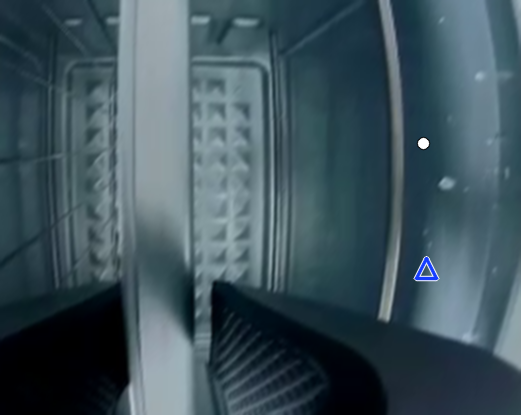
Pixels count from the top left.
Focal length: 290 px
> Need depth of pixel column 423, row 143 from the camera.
122 mm.
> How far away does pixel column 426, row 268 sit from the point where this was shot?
129 mm.
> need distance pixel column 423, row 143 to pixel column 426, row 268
52 mm.
